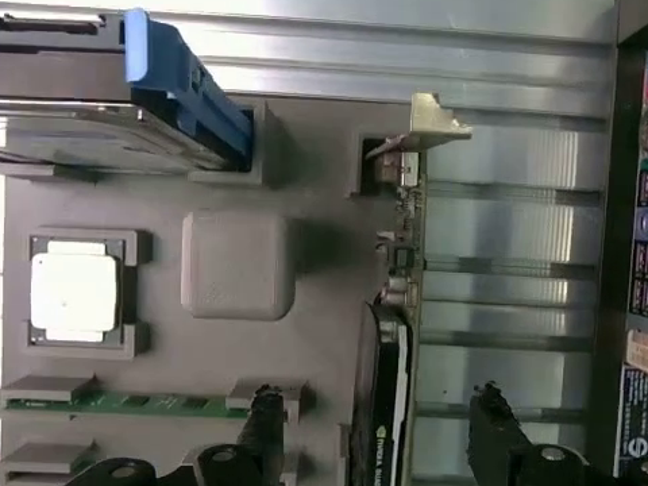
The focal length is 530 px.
Range to point (195, 166)?
=> ~23.4 centimeters
Range to point (224, 350)?
=> ~28.2 centimeters
Range to point (315, 384)?
=> ~28.1 centimeters
